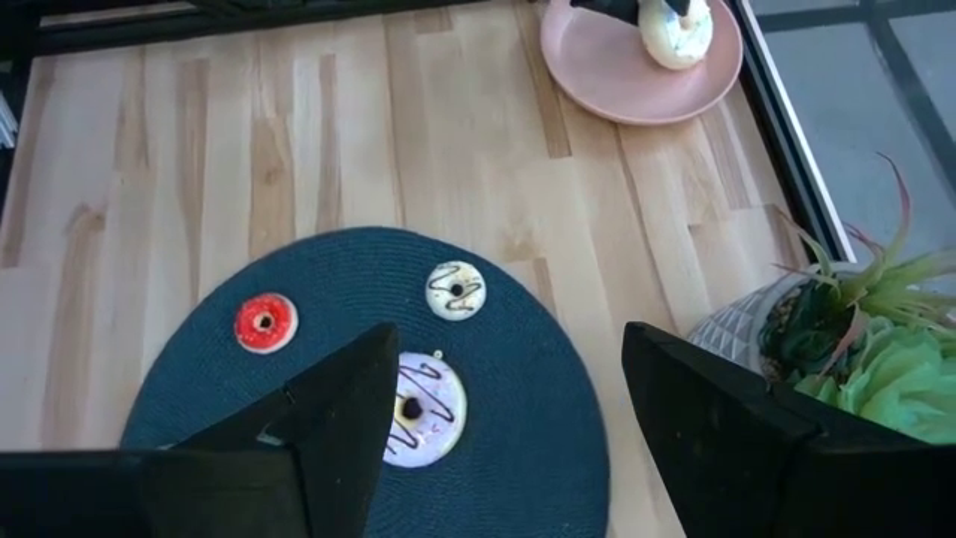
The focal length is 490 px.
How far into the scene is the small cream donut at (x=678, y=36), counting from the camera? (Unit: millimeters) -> 444 mm
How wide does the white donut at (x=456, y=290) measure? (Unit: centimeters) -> 4.9 cm
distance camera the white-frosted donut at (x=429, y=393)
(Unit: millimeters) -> 364 mm
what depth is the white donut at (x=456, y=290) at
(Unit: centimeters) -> 40.2 cm
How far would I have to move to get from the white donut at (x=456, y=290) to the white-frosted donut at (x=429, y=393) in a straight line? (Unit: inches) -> 3.4 in
